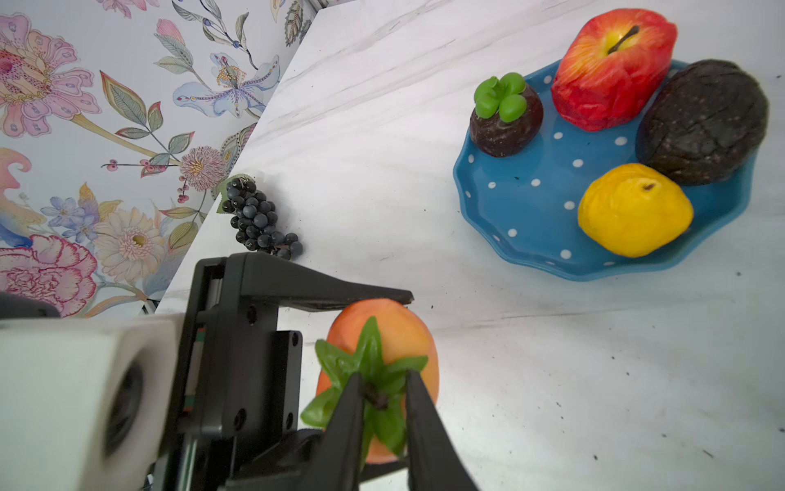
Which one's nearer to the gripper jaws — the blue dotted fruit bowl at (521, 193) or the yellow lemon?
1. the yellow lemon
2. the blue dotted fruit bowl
1
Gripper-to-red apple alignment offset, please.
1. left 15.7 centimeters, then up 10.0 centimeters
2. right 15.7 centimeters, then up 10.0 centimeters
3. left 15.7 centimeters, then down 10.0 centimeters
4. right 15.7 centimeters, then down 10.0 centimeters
2
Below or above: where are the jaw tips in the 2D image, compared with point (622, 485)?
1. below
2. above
2
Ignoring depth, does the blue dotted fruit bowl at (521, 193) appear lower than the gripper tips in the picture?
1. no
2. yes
1
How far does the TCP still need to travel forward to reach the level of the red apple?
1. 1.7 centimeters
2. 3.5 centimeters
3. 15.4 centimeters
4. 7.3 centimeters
3
